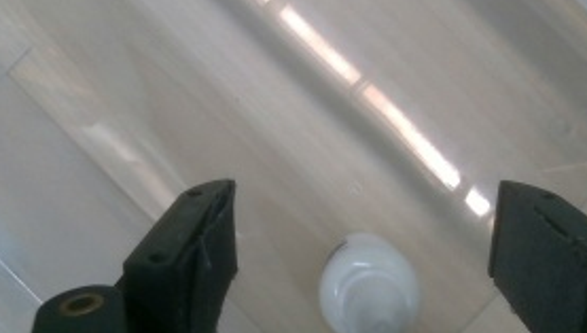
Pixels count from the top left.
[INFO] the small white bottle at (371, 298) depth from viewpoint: 0.139 metres
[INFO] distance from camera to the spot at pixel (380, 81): 0.195 metres
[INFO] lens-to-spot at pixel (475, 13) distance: 0.194 metres
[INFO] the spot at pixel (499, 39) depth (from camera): 0.192 metres
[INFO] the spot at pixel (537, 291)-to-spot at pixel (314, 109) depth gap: 0.113 metres
